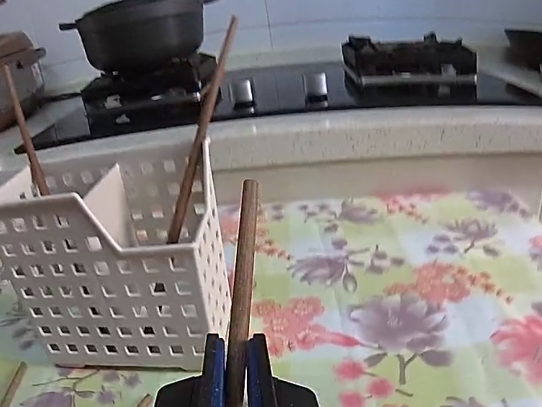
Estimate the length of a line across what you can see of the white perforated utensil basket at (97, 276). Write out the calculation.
True span ~ 16.1 cm
Edges: (90, 156), (119, 367)
Span in pixels = sqrt((119 - 90)**2 + (367 - 156)**2) = 213 px
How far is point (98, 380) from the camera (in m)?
0.319
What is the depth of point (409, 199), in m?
0.504
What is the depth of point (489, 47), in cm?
89.9
